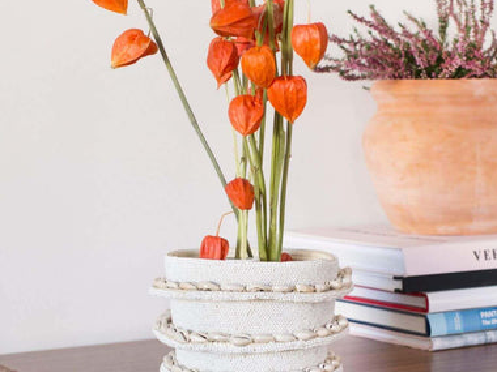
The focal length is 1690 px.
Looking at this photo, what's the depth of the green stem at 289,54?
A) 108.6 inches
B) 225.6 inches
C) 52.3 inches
C)

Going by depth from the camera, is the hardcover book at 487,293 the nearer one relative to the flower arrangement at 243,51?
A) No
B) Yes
A)

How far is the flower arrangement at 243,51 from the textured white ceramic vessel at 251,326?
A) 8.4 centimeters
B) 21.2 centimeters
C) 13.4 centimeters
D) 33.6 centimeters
B)

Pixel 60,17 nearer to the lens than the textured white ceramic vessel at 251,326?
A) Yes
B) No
B)

